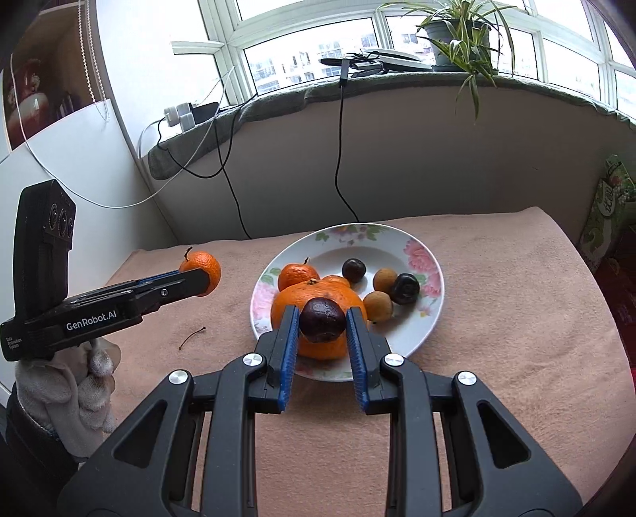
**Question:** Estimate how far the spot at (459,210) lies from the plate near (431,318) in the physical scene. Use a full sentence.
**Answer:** The plate near (431,318) and the spot at (459,210) sit about 35.8 centimetres from each other.

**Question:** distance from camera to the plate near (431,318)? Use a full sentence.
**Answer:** The depth of the plate near (431,318) is 16.8 centimetres.

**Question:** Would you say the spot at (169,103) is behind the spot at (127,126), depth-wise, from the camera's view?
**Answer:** Yes.

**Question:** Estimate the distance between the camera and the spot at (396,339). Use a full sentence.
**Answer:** Relative to the camera, the spot at (396,339) sits at a depth of 17.6 centimetres.

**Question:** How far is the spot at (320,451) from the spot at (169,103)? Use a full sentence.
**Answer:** Between the spot at (320,451) and the spot at (169,103), the distance is 86.3 centimetres.

